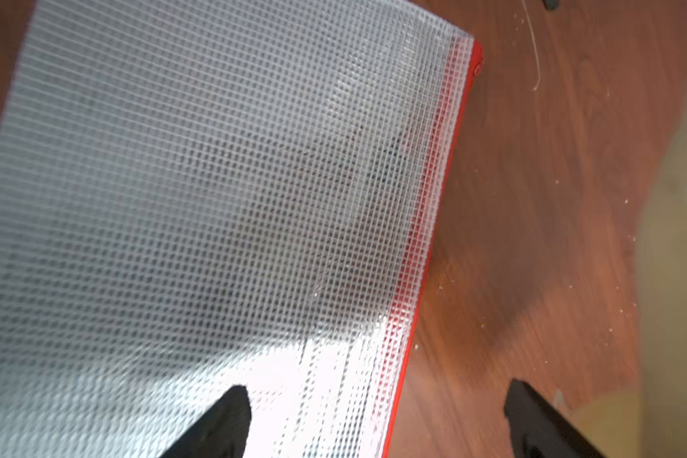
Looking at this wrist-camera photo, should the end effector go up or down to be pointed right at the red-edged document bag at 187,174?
up
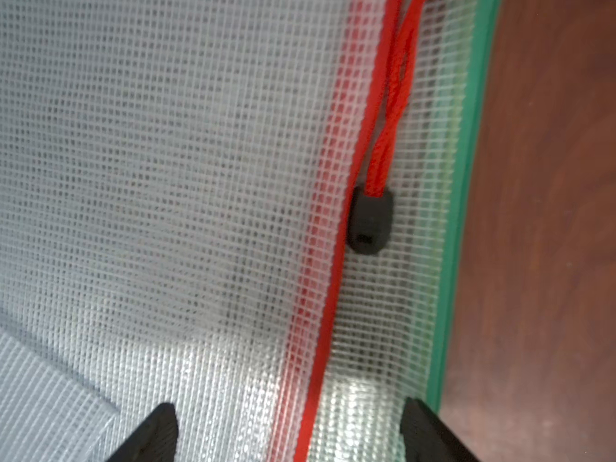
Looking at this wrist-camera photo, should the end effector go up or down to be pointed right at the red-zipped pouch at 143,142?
up
